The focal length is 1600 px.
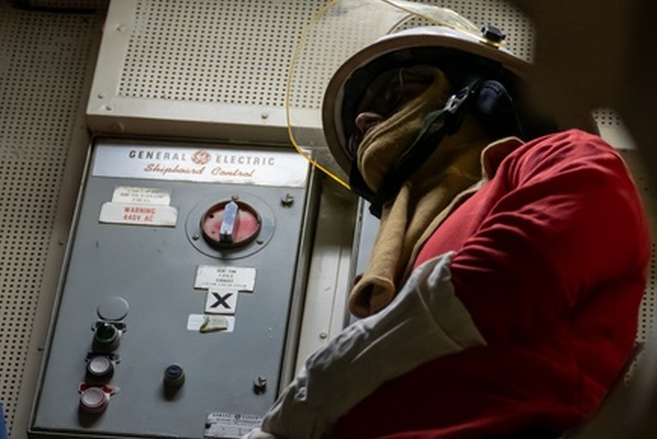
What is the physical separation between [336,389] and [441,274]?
322mm

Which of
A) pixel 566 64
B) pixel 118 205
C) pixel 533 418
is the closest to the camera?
pixel 566 64

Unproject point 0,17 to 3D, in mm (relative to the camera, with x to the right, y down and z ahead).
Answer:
(-1201, -744, 5799)

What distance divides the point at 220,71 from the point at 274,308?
3.20 feet

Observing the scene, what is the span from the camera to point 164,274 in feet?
16.2

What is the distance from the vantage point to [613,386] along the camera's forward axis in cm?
357

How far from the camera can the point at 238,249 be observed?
4.98 metres

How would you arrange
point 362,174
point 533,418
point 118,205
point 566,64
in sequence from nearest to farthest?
point 566,64
point 533,418
point 362,174
point 118,205

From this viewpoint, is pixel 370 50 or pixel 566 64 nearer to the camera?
pixel 566 64

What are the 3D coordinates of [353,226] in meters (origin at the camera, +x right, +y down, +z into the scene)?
(0.08, 0.02, 5.11)

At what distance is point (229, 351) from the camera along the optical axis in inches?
186

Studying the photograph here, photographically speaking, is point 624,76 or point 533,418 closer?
point 624,76

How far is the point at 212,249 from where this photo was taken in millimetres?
5004

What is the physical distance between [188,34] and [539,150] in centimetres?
212

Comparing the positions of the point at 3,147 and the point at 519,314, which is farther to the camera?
the point at 3,147

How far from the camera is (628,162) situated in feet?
16.8

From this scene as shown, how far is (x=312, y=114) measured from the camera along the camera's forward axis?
5120 mm

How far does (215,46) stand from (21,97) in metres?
0.72

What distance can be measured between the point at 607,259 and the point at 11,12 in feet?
10.1

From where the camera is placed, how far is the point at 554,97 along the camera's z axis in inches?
80.7

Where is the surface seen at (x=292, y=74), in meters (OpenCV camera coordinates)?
(-0.12, -0.47, 5.21)

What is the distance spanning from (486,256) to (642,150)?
1.28 m

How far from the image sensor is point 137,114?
5262 millimetres
